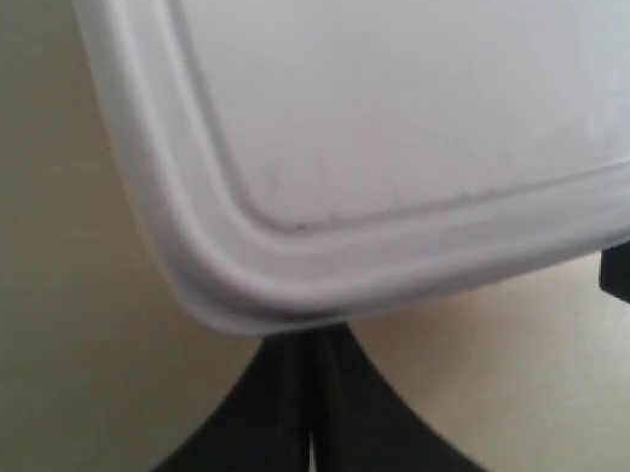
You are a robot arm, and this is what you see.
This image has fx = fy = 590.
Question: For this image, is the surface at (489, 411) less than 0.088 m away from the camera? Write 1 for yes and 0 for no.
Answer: 0

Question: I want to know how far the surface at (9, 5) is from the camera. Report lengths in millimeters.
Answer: Approx. 150 mm.

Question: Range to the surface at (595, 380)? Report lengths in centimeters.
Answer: Approx. 20 cm.

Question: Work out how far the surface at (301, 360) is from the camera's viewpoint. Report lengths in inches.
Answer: Approx. 4 in.

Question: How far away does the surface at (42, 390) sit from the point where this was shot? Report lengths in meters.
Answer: Approx. 0.14 m.

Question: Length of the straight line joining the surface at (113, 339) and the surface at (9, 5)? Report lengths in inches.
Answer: Approx. 4 in.

